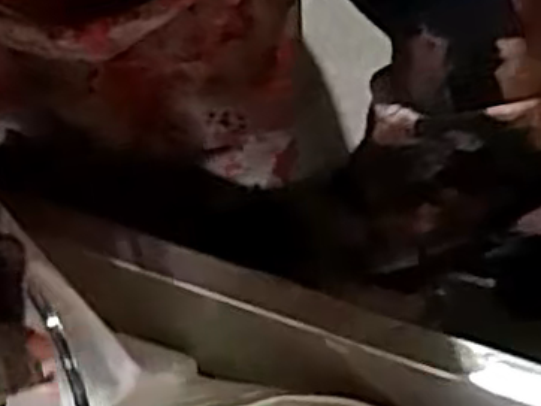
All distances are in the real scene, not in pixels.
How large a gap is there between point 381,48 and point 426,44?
332 millimetres

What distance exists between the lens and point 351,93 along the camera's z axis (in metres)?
0.80

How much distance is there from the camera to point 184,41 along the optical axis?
1.750 feet

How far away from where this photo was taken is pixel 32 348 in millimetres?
251

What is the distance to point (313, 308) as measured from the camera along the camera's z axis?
0.49 m

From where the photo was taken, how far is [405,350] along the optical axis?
1.597 feet

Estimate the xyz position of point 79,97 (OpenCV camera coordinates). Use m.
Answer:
(-0.116, -0.063, 0.605)

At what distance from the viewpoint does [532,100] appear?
1.313 feet

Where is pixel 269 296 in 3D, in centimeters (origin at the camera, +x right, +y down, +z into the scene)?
(0.0, 4.7, 49.0)

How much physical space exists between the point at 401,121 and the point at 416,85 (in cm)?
2.7

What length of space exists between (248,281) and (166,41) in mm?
139

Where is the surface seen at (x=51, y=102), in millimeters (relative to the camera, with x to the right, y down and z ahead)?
(-133, -61, 603)

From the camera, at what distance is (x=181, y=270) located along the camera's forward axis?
0.49 m

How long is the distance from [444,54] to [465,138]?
0.136 feet

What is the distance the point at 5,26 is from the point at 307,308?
193 millimetres

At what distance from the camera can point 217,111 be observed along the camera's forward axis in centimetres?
56.7

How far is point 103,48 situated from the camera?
45.8cm
